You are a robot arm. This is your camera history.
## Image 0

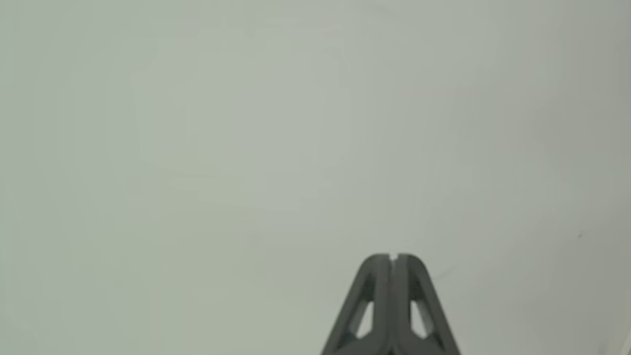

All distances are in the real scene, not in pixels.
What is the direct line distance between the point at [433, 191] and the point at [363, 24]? about 206 millimetres
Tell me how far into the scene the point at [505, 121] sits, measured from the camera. about 570 millimetres
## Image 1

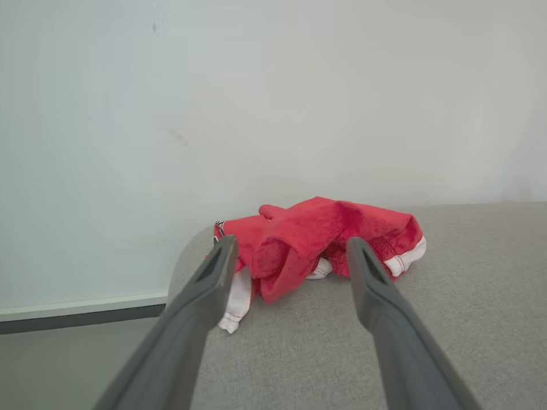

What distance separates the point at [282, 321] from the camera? about 258 millimetres
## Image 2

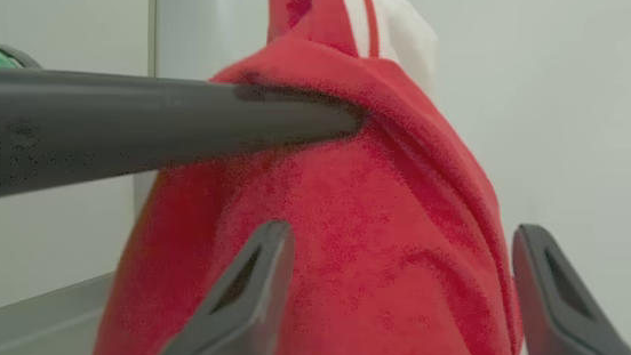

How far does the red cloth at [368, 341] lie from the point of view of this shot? about 124 millimetres
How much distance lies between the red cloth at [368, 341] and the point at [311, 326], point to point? about 13 millimetres
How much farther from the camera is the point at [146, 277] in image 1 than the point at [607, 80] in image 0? 90 millimetres
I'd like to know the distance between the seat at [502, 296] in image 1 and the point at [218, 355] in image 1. about 297 millimetres
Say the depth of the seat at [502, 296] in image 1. about 268 millimetres
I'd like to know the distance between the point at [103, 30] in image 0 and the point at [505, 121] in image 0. about 426 millimetres
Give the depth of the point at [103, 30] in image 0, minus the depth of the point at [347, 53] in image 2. 413 millimetres
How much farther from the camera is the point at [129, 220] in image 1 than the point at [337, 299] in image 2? 431 millimetres
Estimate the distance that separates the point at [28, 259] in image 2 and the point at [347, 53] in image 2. about 805 millimetres
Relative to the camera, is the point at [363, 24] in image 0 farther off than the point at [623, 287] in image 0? no
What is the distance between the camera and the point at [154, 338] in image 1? about 67 millimetres
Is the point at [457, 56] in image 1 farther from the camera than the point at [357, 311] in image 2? yes
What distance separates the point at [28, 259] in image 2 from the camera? about 837 millimetres
